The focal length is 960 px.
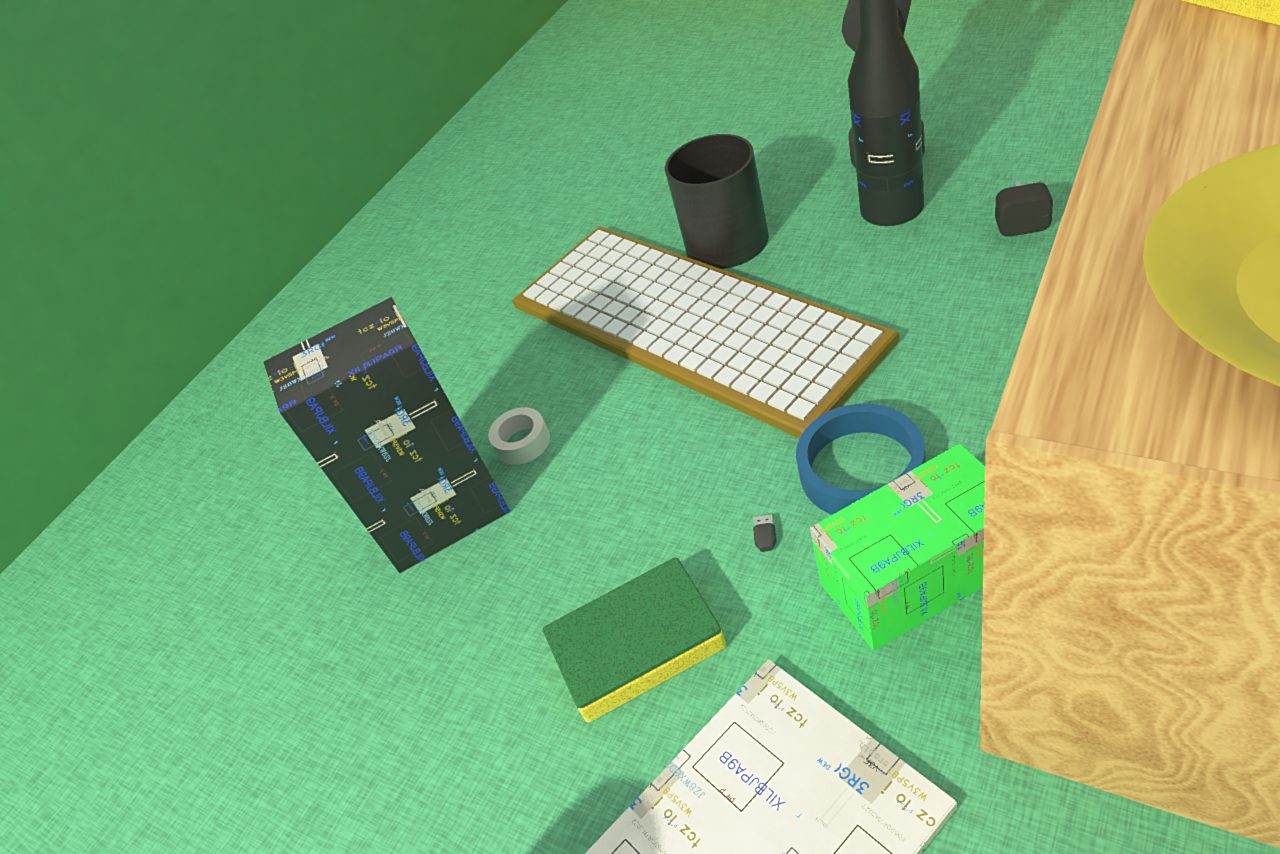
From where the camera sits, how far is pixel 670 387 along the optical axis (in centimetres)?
83.7

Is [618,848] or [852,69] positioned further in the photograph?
[852,69]

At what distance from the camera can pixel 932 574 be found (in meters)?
0.60

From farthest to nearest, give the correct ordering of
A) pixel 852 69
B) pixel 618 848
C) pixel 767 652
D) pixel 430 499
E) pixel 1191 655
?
1. pixel 852 69
2. pixel 430 499
3. pixel 767 652
4. pixel 618 848
5. pixel 1191 655

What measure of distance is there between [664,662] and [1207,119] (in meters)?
0.43

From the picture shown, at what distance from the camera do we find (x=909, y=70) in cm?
81.1

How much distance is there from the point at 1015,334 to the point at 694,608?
1.173ft

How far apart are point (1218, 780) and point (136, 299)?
3.161 ft

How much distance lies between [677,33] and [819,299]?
606 millimetres

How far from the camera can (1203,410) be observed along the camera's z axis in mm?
356

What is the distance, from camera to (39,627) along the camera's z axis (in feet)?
2.71

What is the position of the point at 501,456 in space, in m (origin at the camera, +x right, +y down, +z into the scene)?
(-0.118, 0.025, 0.819)

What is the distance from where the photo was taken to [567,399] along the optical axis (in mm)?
859

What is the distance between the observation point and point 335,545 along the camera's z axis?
807 mm

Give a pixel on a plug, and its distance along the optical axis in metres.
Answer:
[764, 533], 0.698 metres

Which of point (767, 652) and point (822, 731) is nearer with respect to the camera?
point (822, 731)

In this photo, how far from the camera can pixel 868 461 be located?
2.396 ft

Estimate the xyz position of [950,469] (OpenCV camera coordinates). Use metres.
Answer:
(0.201, 0.028, 0.624)
